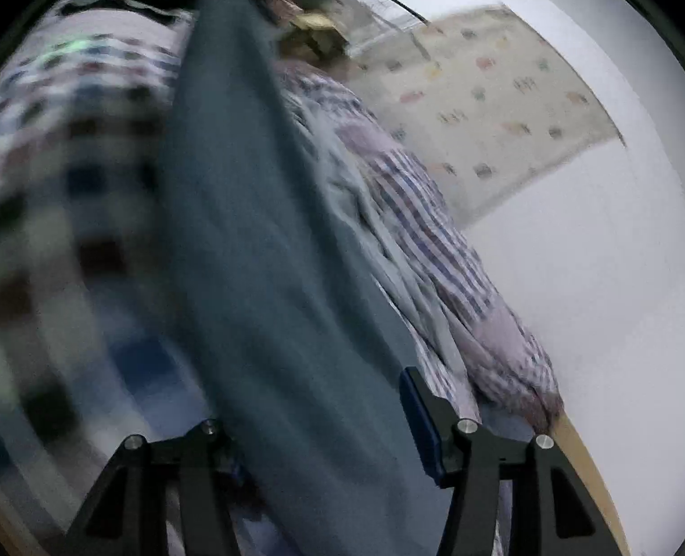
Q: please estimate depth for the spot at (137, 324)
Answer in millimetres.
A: ~85 millimeters.
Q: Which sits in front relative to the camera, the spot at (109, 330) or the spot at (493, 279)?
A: The spot at (109, 330).
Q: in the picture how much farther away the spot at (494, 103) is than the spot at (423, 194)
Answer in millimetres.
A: ~257 millimeters.
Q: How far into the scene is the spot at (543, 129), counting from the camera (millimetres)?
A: ~1075 millimeters.
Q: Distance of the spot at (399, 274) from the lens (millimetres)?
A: ~505 millimeters.
